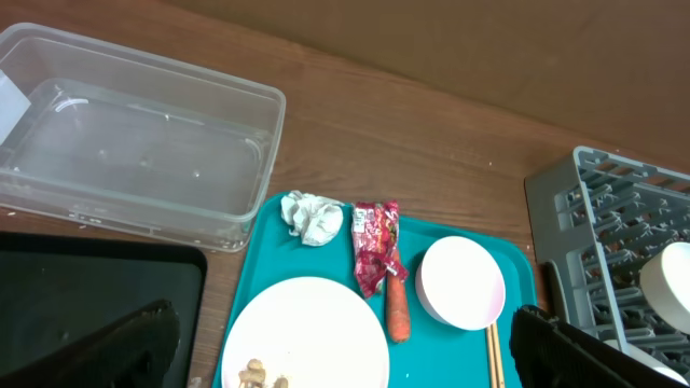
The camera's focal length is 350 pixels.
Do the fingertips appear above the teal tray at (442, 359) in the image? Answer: yes
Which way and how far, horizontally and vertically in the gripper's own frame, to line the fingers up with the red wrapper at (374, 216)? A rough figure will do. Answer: 4 centimetres to the right / 16 centimetres down
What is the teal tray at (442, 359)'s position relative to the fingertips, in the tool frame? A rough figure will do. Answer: 12 centimetres to the right / 31 centimetres down / 24 centimetres forward
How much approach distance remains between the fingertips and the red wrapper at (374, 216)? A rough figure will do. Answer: 35 centimetres
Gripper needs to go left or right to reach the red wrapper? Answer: right
